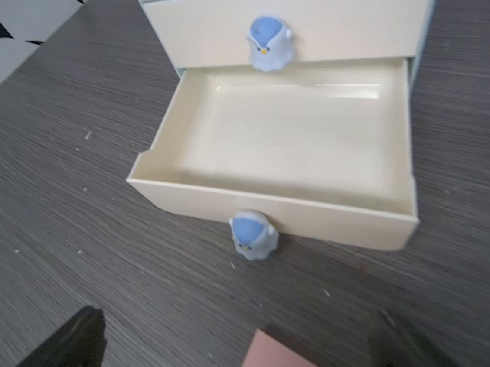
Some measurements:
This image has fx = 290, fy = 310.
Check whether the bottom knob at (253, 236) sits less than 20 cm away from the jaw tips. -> yes
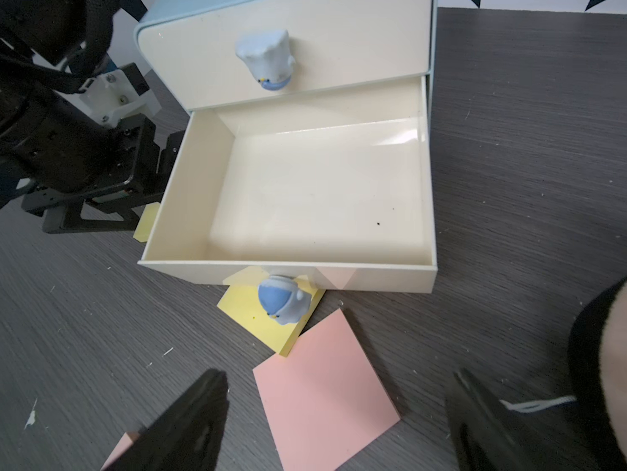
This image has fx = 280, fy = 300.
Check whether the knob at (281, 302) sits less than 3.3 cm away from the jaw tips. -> no
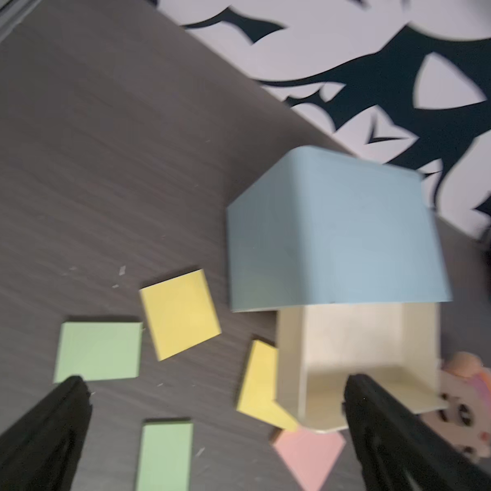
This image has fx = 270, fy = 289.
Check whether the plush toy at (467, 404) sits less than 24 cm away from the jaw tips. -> no
